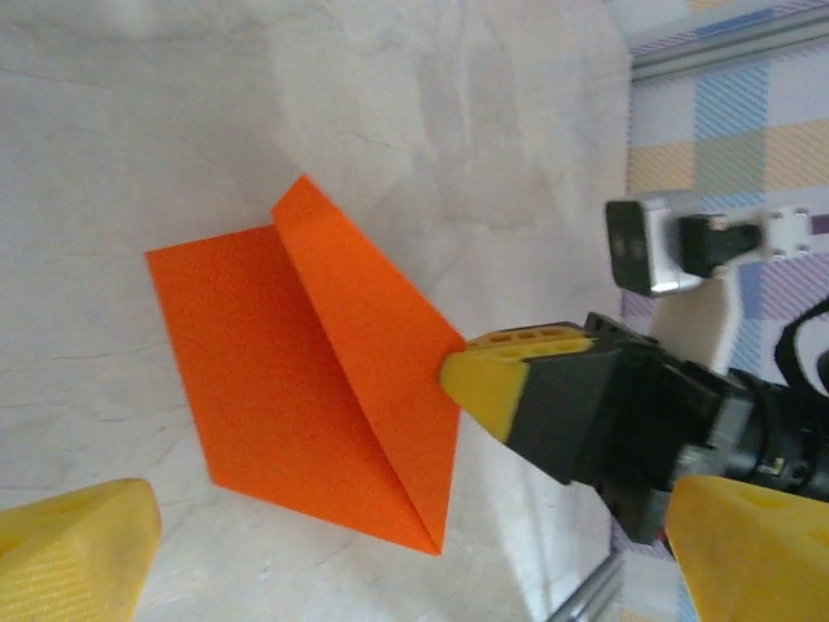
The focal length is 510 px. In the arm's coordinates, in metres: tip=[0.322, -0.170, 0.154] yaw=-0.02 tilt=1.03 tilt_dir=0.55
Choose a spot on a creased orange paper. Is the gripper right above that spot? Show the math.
Creased orange paper: pixel (285, 376)
Spot straight below the gripper: (87, 425)
Gap right in the picture ≈ 0.069 m
Gap up in the picture ≈ 0.012 m
Picture right, in the arm's axes = (cos(yaw), sin(yaw)) = (cos(-0.02), sin(-0.02)) = (1.000, -0.020)
Picture up, in the arm's axes = (-sin(yaw), cos(yaw)) = (0.020, 1.000)
Move = gap right × picture right + gap up × picture up = 0.069 × (1.000, -0.020) + 0.012 × (0.020, 1.000) = (0.069, 0.011) m
Goal = tip + move = (0.322, -0.170) + (0.069, 0.011) = (0.391, -0.159) m
Length of the move = √(0.069² + 0.011²) = 0.070 m
Lined up (within 0.02 m)? 0.070 ≥ 0.02, so no
